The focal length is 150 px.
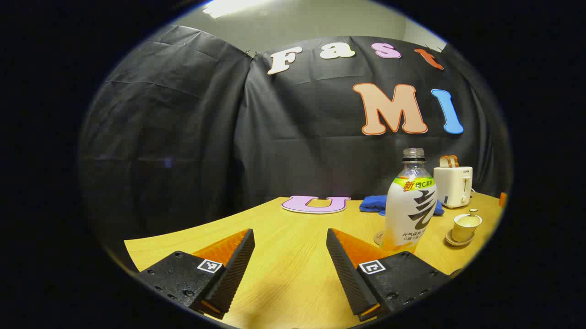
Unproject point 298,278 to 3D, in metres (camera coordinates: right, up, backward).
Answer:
(0.005, -0.209, -0.176)

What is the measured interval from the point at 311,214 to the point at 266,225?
0.188 m

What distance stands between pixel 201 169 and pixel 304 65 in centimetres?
99.5

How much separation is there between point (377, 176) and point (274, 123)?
70.0 centimetres

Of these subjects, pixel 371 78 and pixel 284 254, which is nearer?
pixel 284 254

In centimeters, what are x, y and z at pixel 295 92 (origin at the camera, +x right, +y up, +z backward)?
(0.3, 54.2, -82.1)

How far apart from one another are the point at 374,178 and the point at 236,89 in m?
1.116

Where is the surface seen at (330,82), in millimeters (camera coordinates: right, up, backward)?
(204, 565, -711)

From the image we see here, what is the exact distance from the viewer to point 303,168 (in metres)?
0.843

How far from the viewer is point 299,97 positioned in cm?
81.2

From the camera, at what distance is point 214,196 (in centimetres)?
72.5

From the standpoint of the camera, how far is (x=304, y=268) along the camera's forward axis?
20.5 cm

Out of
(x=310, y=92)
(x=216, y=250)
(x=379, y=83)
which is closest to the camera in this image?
(x=216, y=250)

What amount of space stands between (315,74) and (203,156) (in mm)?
868

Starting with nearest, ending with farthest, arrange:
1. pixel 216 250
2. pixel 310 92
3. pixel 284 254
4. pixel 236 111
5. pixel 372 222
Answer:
1. pixel 216 250
2. pixel 284 254
3. pixel 372 222
4. pixel 310 92
5. pixel 236 111

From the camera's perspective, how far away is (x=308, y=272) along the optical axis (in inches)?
7.59

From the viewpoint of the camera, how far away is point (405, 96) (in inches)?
20.73

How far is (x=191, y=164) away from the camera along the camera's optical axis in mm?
614

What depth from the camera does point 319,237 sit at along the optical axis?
0.336 metres

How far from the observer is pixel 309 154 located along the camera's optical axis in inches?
32.48

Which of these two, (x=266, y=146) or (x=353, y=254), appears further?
(x=266, y=146)

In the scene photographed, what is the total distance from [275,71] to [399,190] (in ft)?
3.832

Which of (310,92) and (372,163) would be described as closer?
(372,163)
